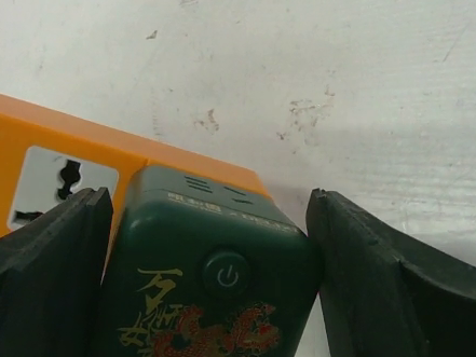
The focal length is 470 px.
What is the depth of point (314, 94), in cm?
24.6
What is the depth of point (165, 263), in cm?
11.8
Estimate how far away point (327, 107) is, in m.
0.240
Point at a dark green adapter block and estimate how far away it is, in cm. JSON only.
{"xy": [212, 279], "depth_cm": 11.7}
